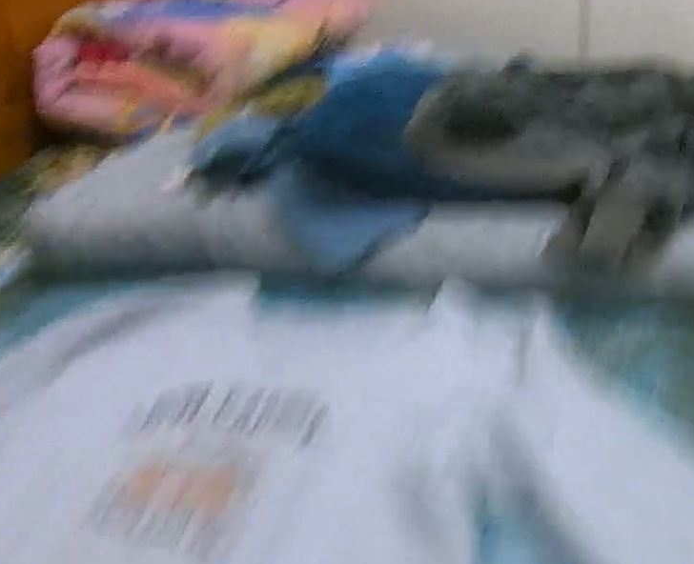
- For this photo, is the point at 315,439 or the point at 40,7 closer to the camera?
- The point at 315,439.
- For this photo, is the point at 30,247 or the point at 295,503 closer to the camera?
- The point at 295,503.
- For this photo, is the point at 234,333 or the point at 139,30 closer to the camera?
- The point at 234,333.
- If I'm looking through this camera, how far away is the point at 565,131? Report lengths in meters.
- 0.573 metres.
